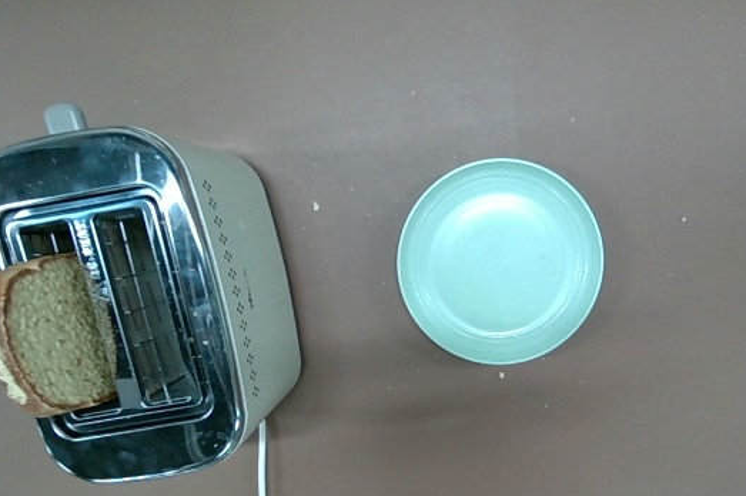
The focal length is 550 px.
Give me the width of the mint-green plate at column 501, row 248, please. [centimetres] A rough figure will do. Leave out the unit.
20

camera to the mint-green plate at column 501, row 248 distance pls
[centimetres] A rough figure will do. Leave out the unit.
54

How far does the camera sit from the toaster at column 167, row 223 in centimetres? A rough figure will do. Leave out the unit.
37

